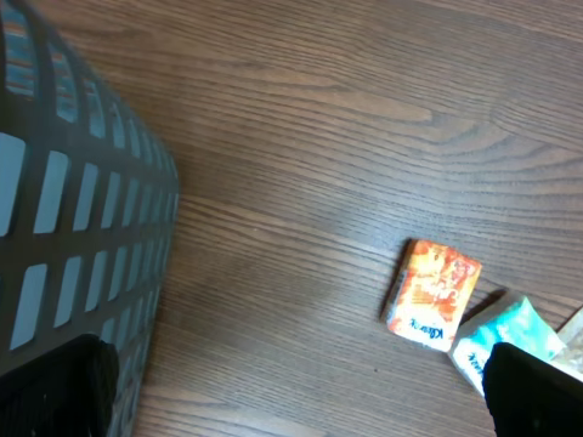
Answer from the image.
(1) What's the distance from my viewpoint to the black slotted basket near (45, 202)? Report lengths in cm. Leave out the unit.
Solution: 12.1
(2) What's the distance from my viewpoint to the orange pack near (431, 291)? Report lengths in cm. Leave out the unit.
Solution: 30.4
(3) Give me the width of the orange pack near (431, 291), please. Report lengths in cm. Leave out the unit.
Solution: 5.4
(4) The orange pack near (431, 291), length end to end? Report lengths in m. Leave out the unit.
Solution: 0.077
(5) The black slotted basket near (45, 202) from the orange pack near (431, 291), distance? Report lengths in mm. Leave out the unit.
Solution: 265
